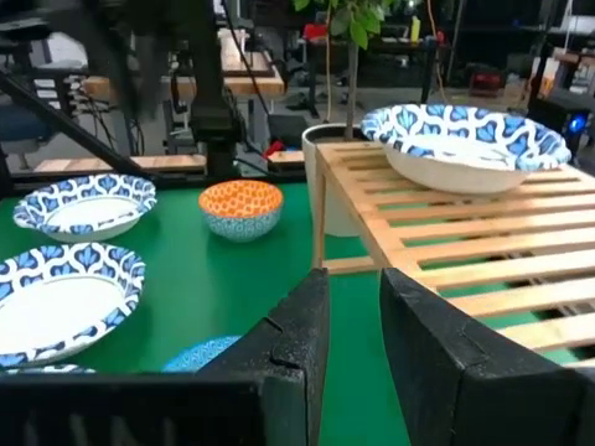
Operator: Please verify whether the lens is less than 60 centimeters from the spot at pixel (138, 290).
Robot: yes
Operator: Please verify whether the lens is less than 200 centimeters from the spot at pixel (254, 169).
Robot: yes
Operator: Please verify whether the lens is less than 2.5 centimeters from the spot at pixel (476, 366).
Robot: no
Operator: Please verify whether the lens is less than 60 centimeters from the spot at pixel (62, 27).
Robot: yes
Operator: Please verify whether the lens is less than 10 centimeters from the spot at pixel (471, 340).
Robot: yes
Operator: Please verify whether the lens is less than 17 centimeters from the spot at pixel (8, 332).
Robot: no
